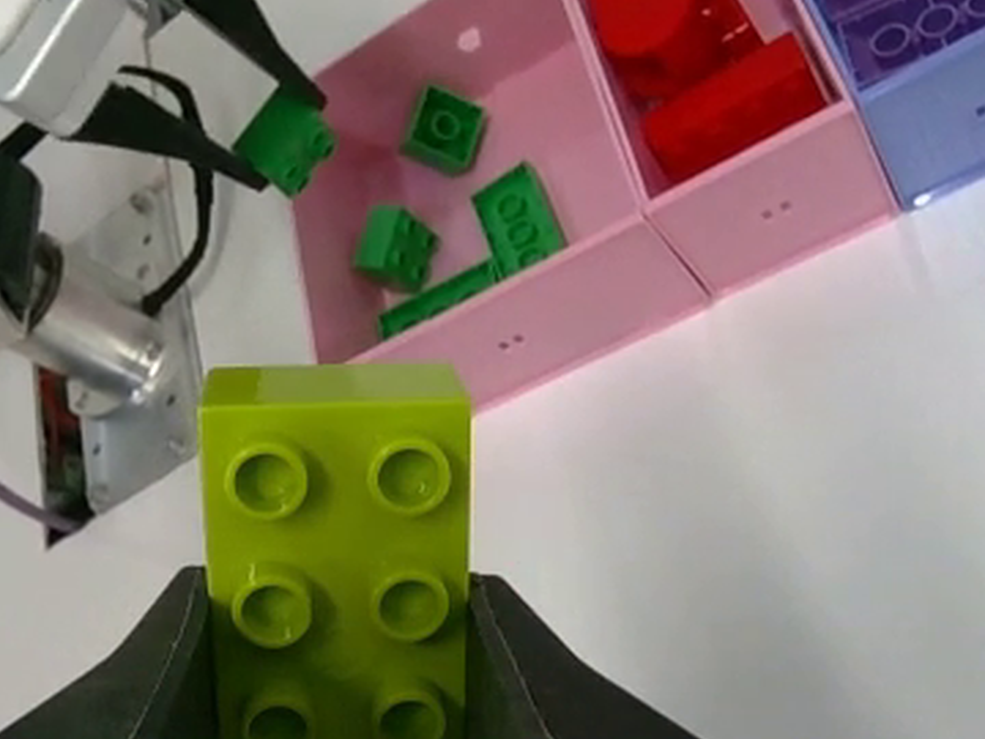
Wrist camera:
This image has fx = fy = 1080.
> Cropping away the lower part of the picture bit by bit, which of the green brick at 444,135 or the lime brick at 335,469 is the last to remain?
the green brick
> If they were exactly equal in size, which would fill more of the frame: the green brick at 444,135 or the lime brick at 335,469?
the lime brick
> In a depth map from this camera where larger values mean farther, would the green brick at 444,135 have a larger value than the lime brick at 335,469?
yes
